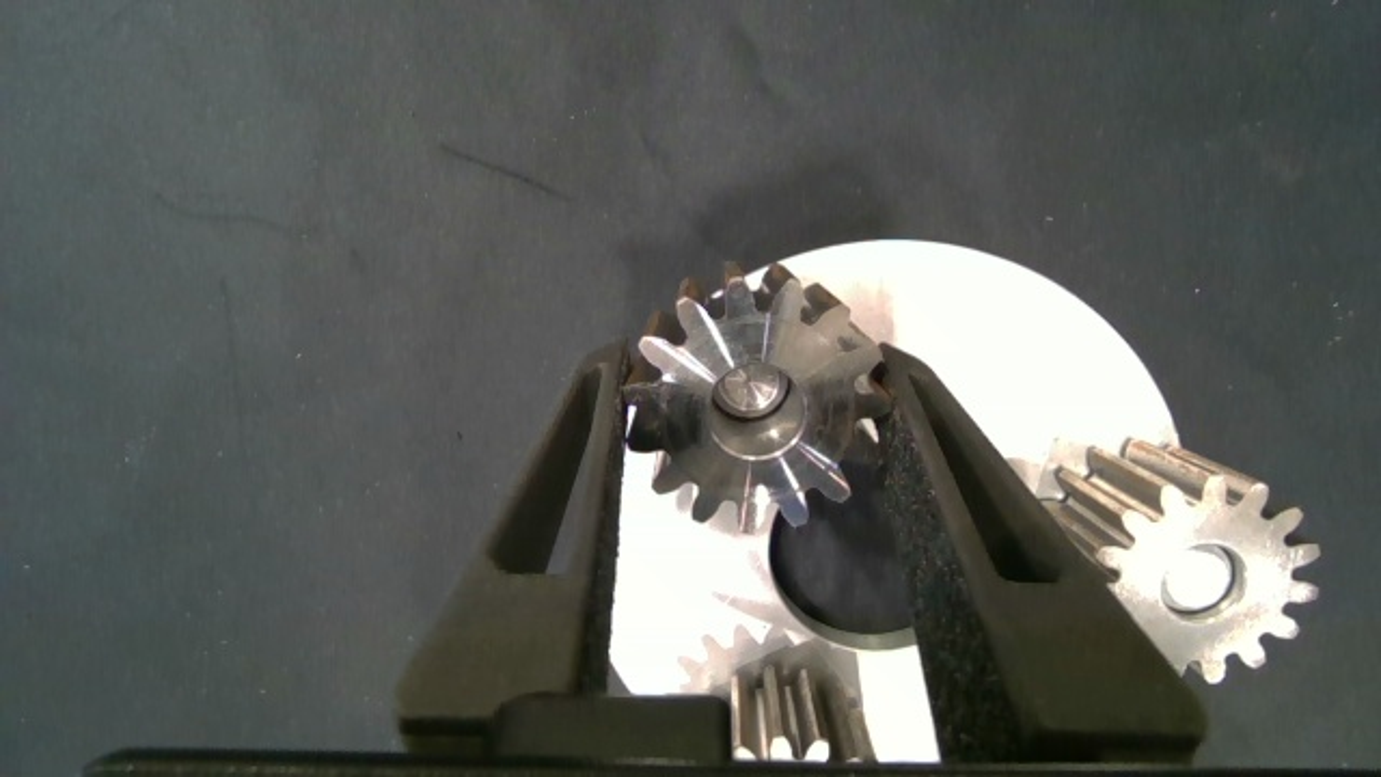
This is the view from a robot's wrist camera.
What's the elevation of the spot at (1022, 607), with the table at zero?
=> 3.6 inches
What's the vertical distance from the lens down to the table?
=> 6.3 inches
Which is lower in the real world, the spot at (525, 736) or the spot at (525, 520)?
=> The spot at (525, 520)
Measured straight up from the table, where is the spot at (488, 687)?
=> 4.0 inches
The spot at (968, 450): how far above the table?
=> 2.6 inches
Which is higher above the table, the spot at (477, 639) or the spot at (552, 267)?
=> The spot at (477, 639)
